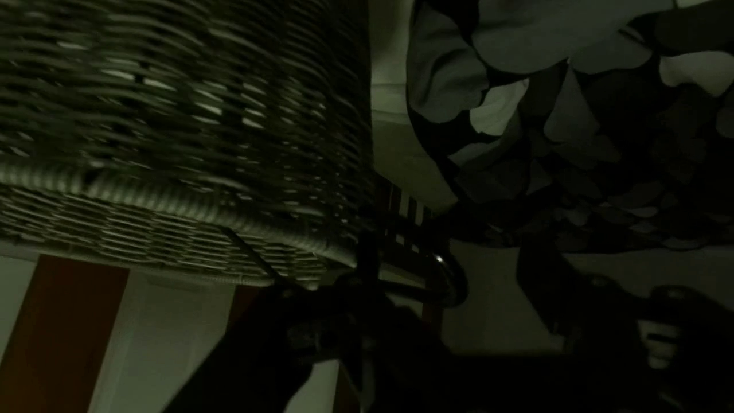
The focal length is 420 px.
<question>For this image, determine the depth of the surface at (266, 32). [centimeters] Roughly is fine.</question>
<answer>roughly 18 centimeters</answer>
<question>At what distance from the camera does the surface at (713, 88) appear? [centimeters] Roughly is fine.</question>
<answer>roughly 42 centimeters</answer>
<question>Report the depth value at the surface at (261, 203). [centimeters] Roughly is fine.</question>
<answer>roughly 16 centimeters</answer>
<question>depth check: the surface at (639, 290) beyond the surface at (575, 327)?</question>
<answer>yep</answer>
